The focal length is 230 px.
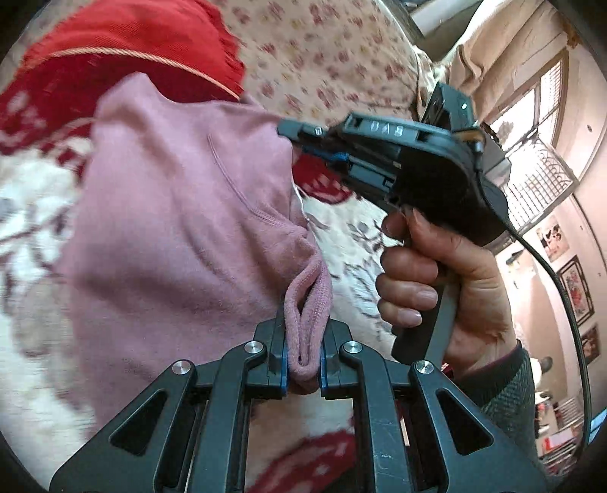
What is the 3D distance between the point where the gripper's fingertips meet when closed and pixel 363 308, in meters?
0.201

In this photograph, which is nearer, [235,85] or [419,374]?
[419,374]

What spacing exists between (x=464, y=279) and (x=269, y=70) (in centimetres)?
45.6

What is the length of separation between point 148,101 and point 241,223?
13.6 centimetres

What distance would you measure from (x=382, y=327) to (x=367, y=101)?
565 millimetres

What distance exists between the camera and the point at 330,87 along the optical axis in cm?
45.8

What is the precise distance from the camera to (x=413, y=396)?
6.2 centimetres

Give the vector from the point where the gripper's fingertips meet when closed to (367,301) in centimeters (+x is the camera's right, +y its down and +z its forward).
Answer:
(9.5, 4.0, 19.1)

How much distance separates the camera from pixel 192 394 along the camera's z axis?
6.3cm

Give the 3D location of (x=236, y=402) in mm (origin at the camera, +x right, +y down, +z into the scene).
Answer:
(-19, 45, 56)

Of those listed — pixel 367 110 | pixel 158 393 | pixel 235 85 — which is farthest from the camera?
pixel 367 110

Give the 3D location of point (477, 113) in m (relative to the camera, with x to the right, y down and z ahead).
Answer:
(0.691, -0.529, 0.604)

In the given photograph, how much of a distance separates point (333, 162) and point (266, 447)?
0.738ft

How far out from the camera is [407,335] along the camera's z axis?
13.5cm

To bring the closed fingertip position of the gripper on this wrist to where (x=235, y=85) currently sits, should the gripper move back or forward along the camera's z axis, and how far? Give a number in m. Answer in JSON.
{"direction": "forward", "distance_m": 0.143}

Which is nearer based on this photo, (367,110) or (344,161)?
(344,161)

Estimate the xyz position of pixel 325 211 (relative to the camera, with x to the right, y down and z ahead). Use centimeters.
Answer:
(4.6, -7.1, 43.2)

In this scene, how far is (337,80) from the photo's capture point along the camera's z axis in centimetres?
45.8

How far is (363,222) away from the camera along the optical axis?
481 mm

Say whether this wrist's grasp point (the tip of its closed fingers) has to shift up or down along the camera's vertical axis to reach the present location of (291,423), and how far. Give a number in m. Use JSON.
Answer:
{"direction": "down", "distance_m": 0.105}

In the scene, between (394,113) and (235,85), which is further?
(394,113)

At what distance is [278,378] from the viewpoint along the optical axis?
2.83 inches

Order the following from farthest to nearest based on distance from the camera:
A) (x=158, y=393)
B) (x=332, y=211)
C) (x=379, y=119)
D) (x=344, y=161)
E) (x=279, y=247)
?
(x=332, y=211), (x=344, y=161), (x=279, y=247), (x=379, y=119), (x=158, y=393)

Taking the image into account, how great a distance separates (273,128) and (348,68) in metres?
0.445

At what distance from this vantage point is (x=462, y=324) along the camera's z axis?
127mm

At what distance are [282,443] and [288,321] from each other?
0.124 m

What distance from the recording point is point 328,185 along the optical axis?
0.479 metres
